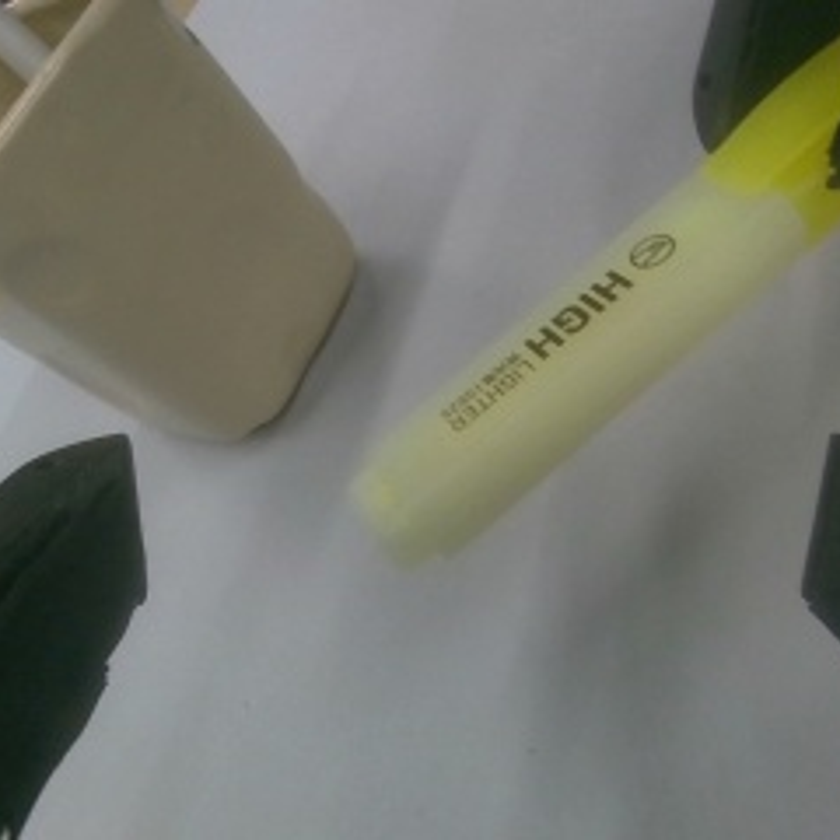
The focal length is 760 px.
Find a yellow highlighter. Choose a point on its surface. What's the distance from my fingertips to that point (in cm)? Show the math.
Where the fingertips would meet: at (461, 470), depth: about 11.4 cm
Yellow highlighter: at (754, 208), depth: about 11.6 cm
Forward = object depth - fingertip depth = 11.6 - 11.4 = 0.2 cm
Right of the fingertips: about 4.5 cm
Down from the fingertips: about -4.0 cm
Straight-line distance = sqrt(forward^2 + right^2 + down^2) = sqrt(0.2^2 + 4.5^2 + (-4.0)^2) = 6.0 cm
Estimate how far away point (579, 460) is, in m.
0.18
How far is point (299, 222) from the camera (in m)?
0.22
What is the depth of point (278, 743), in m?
0.18
